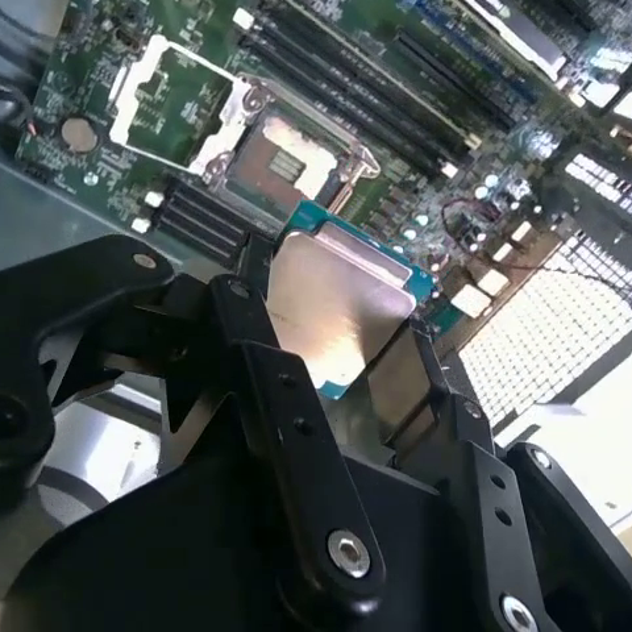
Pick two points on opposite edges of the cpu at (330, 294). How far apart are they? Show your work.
True span ≈ 4.0 cm
Edges: (278, 248), (386, 344)
Apparent span = √((386 − 278)² + (344 − 248)²) = 144 px
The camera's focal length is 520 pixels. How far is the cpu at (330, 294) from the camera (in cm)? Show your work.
Distance = focal length × true span / apparent span = 520 × 4.0 / 144 = 14.4 cm
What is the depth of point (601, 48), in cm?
29.5
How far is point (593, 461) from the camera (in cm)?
51.7
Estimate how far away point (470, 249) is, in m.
0.35
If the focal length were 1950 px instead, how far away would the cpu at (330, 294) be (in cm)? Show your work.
Distance = focal length × true span / apparent span = 1950 × 4.0 / 144 = 54.2 cm
